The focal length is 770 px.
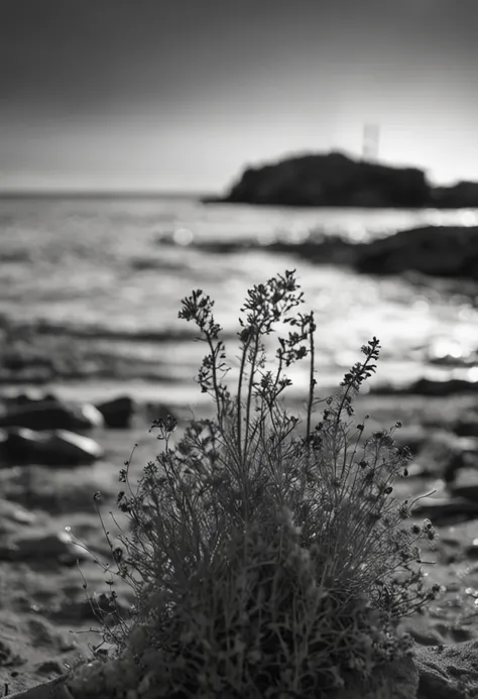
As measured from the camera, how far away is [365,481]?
3.04m

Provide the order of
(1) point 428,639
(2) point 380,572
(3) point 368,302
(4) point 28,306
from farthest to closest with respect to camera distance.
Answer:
(3) point 368,302 > (4) point 28,306 > (1) point 428,639 > (2) point 380,572

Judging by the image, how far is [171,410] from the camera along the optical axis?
11820 millimetres

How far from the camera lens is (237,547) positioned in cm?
265

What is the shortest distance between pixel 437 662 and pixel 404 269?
127 ft

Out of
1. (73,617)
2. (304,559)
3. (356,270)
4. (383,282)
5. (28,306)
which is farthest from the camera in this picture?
(356,270)

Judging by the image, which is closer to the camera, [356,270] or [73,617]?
[73,617]

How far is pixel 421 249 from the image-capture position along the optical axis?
137ft

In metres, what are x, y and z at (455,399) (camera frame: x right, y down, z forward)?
(3.57, 0.83, 12.64)

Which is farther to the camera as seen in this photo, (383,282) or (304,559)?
(383,282)

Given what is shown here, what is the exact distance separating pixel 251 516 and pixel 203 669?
0.58m

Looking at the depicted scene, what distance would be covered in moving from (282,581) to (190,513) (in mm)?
527

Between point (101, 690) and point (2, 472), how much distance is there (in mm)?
6120

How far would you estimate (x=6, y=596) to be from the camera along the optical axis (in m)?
5.54

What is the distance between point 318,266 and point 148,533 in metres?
42.2

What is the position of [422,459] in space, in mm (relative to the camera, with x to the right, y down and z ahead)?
(2193, 1317, 9172)

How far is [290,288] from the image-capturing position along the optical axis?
2.79 metres

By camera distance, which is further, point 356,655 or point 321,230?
point 321,230

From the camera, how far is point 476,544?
242 inches

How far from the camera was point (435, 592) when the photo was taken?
2.89 m

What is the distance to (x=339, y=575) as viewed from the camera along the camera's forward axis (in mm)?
2807

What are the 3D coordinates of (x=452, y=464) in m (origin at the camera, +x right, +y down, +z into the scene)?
(2.44, 1.32, 8.77)

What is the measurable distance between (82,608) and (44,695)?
241 centimetres
